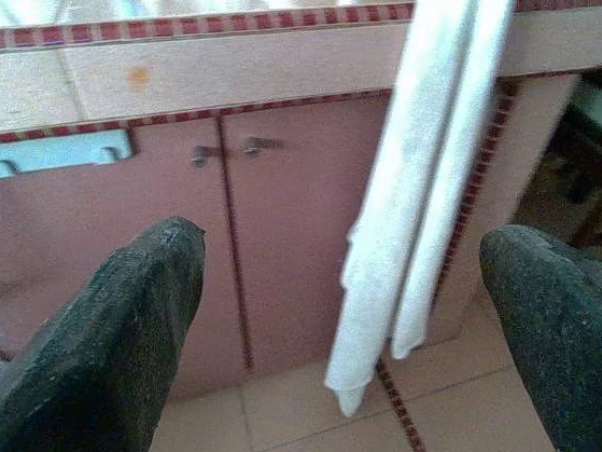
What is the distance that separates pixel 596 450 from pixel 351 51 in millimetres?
391

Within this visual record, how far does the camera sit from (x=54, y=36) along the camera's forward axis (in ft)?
1.078

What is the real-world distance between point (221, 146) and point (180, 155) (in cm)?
4.7

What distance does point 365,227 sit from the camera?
546mm

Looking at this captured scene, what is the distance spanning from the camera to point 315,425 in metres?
0.851

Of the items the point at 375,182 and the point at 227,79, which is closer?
the point at 227,79

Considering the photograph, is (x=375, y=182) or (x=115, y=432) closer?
(x=115, y=432)

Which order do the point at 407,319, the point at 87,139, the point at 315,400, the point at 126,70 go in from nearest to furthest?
1. the point at 126,70
2. the point at 87,139
3. the point at 407,319
4. the point at 315,400

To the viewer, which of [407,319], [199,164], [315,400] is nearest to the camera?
[199,164]

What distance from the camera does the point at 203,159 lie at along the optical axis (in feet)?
1.624

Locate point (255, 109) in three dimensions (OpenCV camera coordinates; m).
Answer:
(-0.045, -0.117, 0.426)

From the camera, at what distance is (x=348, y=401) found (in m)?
0.850

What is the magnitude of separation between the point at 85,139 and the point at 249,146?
172 millimetres

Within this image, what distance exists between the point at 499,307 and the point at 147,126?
1.395ft

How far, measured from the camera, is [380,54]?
41.2 centimetres

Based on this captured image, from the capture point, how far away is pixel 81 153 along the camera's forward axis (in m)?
0.439

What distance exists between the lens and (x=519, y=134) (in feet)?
1.982

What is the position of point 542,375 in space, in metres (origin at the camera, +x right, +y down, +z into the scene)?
(0.044, 0.027, 0.078)

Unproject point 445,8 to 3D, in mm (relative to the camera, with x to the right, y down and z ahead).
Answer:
(128, -193, 370)

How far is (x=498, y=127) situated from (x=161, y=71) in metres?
0.449

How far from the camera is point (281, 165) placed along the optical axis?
539 millimetres

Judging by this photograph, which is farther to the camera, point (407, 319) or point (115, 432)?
point (407, 319)
